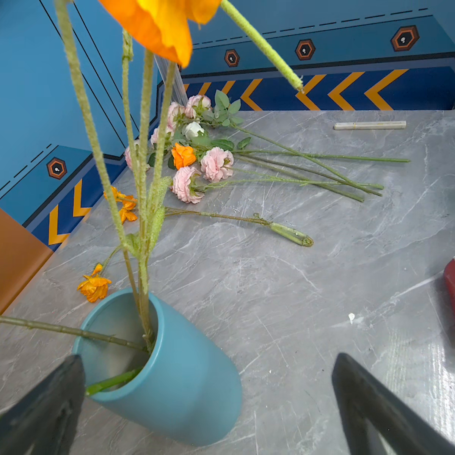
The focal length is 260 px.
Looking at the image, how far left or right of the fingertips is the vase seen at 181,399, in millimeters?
19 mm to the left.

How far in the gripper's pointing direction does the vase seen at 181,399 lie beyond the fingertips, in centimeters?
~5 cm.

